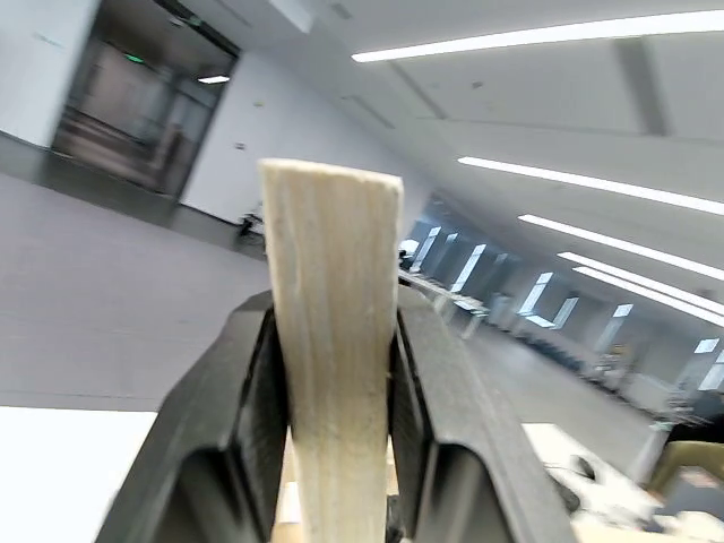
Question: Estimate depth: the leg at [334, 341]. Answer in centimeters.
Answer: Depth: 7.2 cm.

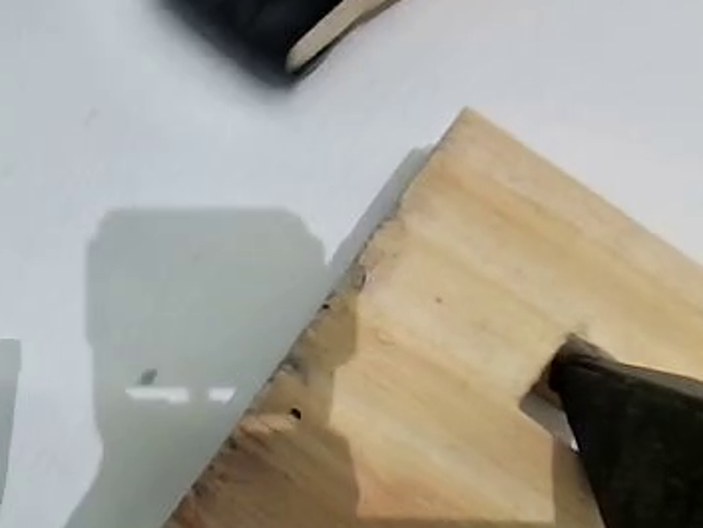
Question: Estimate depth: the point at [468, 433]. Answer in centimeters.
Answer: Depth: 9.4 cm.

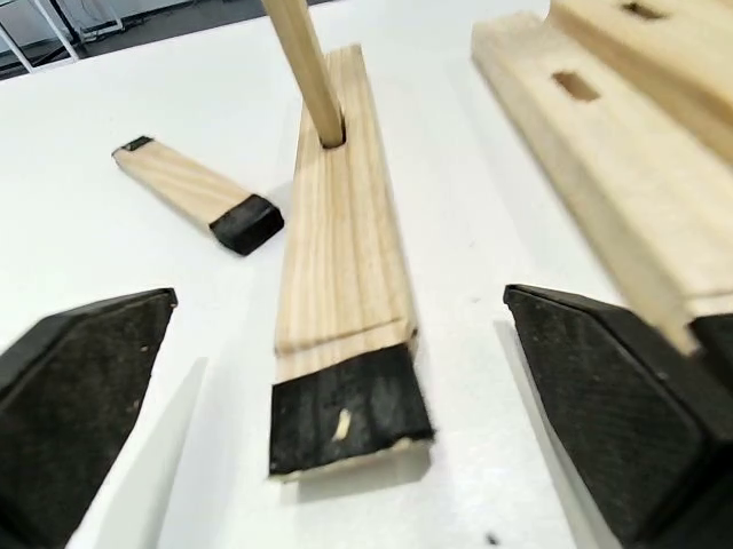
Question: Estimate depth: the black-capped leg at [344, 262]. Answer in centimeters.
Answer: Depth: 11.7 cm.

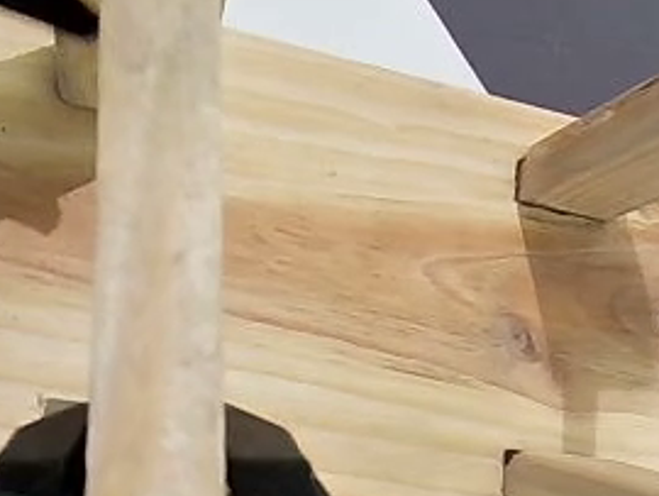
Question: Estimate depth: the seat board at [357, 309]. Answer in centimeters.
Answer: Depth: 19.8 cm.

